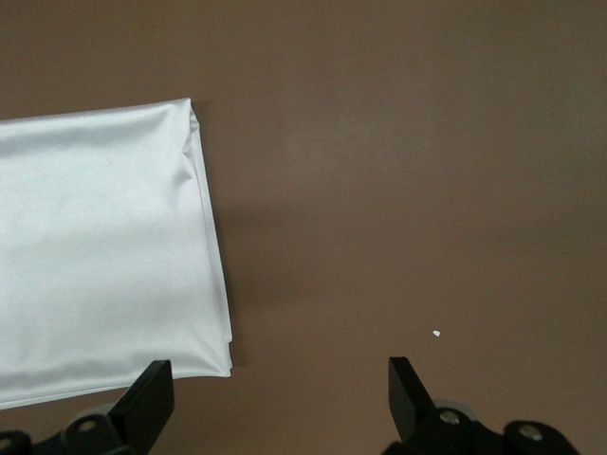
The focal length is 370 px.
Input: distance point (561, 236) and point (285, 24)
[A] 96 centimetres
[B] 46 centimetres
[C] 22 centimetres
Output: B
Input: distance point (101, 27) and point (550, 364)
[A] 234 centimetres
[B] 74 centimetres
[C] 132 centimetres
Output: B
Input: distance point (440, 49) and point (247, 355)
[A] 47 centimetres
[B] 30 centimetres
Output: A
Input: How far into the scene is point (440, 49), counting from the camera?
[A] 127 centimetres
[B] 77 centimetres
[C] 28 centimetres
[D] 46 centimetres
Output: D
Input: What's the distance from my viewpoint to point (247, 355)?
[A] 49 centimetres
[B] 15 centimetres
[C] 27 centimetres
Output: A
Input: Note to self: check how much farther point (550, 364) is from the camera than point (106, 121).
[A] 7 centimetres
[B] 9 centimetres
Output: B
